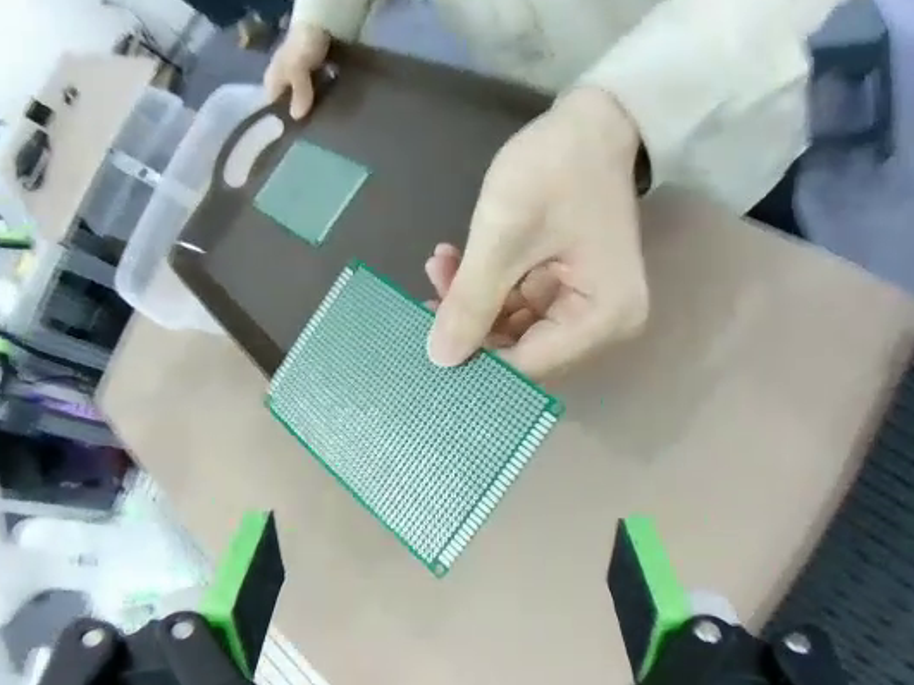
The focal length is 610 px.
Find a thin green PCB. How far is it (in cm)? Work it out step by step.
Position in the image: (315, 183)
Endpoints: (283, 227), (334, 153)
Size in the image = sqrt((334 - 283)**2 + (227 - 153)**2) = 90 px
Real size ~ 8.0 cm
Depth = focal length * real size / size in the image = 610 * 8.0 / 90 = 54.2 cm
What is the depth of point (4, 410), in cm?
163.4
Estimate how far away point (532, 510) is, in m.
0.518
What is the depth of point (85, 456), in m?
2.196
